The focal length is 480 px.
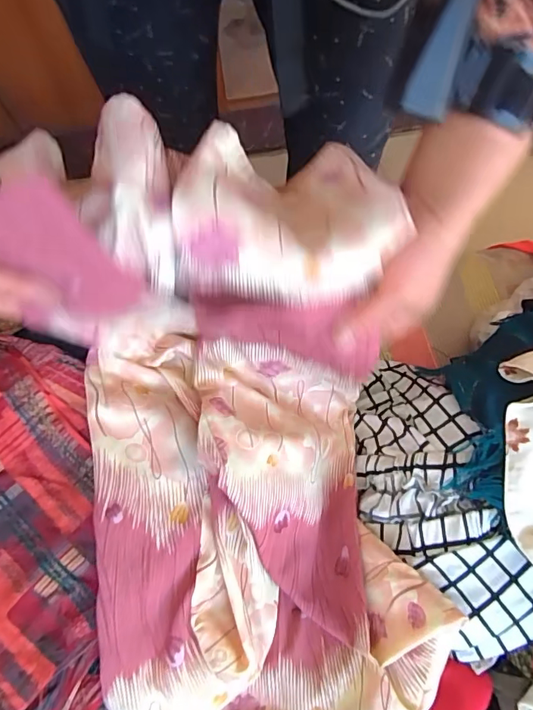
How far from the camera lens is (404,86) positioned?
27.5 cm

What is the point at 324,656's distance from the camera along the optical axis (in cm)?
36.9

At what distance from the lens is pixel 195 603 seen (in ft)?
1.154

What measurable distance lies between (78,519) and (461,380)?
13.25 inches

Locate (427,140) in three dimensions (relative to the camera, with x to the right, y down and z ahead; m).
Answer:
(0.104, -0.136, 0.309)

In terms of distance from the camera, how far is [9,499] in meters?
0.360

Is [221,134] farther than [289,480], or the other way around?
[289,480]

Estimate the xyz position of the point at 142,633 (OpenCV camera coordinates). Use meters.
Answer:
(-0.088, 0.202, 0.339)

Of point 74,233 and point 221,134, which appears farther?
point 221,134

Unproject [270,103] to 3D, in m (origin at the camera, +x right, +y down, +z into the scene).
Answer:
(0.015, -0.578, 1.139)

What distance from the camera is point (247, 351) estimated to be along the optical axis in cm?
42.5

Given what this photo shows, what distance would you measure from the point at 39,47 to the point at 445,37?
900 mm

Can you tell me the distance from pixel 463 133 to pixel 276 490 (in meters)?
0.286

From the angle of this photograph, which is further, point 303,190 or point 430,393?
point 430,393

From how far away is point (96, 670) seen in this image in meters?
0.328

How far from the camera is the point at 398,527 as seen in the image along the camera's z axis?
0.401 metres

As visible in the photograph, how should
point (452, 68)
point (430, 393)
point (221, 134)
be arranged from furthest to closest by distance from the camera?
point (430, 393), point (221, 134), point (452, 68)

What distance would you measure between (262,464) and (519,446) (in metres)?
0.203

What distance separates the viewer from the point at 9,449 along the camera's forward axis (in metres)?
0.378

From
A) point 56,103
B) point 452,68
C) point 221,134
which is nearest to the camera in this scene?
point 452,68

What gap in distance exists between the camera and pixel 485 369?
1.356ft

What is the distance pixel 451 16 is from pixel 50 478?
1.310 feet

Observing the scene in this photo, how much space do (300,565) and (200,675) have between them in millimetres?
109
